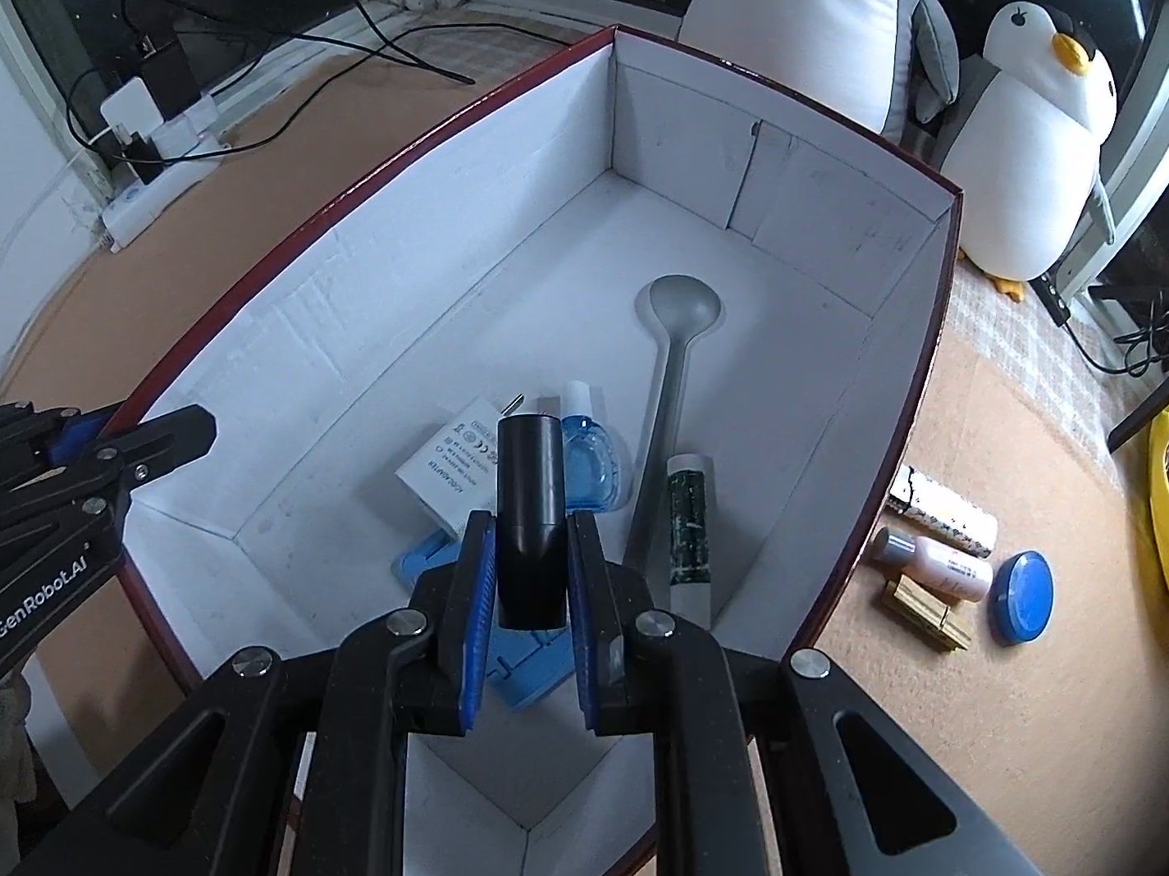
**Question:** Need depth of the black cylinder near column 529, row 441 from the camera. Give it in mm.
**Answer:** The camera is 119 mm from the black cylinder near column 529, row 441.

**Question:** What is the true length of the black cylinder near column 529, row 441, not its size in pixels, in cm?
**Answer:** Roughly 5.1 cm.

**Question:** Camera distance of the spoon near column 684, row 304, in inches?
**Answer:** 9.2 in.

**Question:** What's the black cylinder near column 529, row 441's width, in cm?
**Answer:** I'd put it at 1.6 cm.

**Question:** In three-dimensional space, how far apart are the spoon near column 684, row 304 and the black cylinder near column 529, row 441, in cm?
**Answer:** About 14.8 cm apart.

